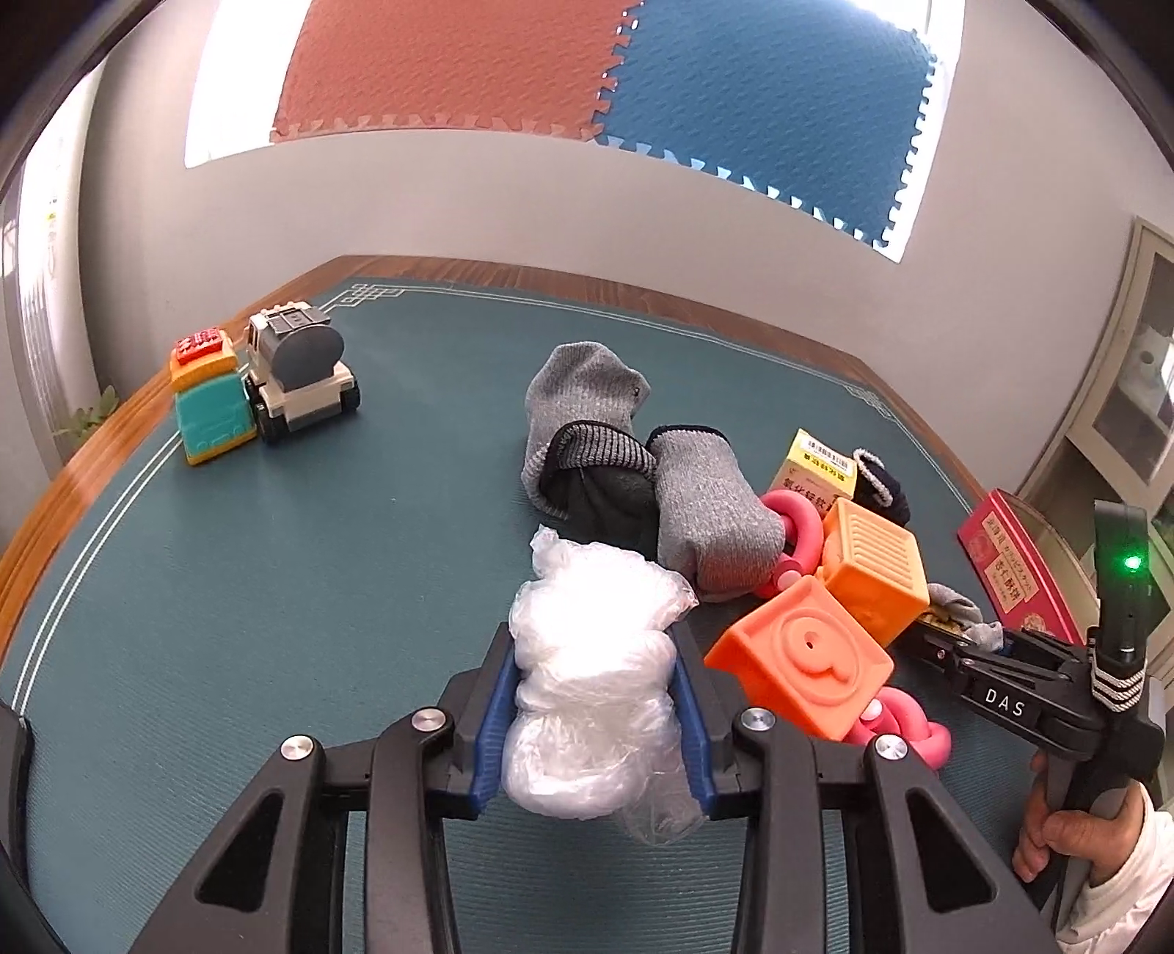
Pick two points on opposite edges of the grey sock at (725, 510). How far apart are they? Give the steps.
Real size ~ 4.6 cm
Edges: (660, 517), (766, 507)
Size in the image = sqrt((766 - 660)**2 + (517 - 507)**2) = 106 px
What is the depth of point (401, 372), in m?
0.308
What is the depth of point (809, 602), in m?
0.154
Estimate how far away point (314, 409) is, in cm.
22.7
